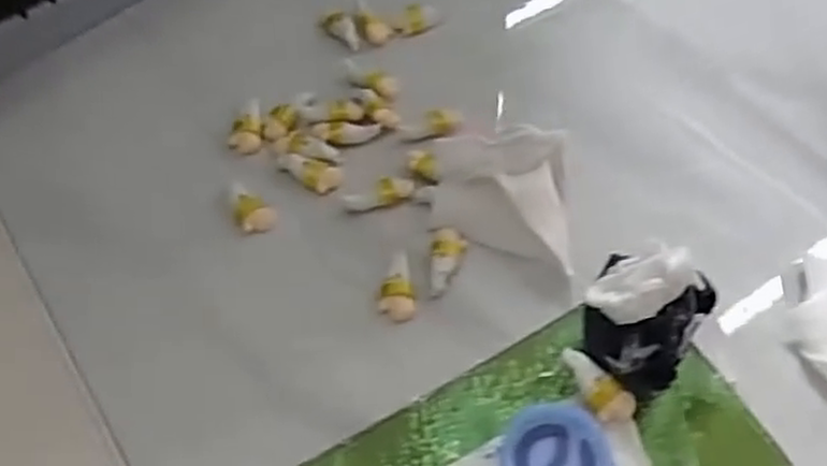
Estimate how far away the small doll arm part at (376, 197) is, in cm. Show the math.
Opposite edges: (342, 204), (414, 183)
Real span ~ 2.3 cm
Span in the image = sqrt((414 - 342)**2 + (204 - 183)**2) = 75 px
Focal length ~ 800 px
Depth = focal length * real span / span in the image = 800 * 2.3 / 75 = 24.5 cm
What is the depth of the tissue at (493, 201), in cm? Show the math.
Opposite edges: (563, 130), (564, 273)
Real span ~ 4.2 cm
Span in the image = sqrt((564 - 563)**2 + (273 - 130)**2) = 143 px
Depth = focal length * real span / span in the image = 800 * 4.2 / 143 = 23.5 cm
